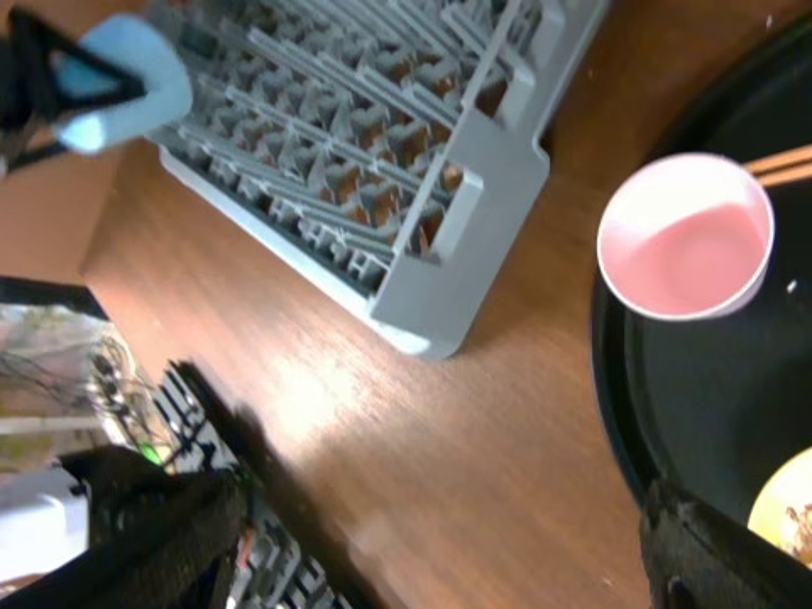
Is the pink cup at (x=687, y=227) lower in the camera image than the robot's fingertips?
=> no
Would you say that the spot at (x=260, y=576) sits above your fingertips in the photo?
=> no
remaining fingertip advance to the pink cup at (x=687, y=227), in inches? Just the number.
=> 7.9
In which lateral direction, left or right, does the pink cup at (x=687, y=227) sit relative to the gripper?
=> right
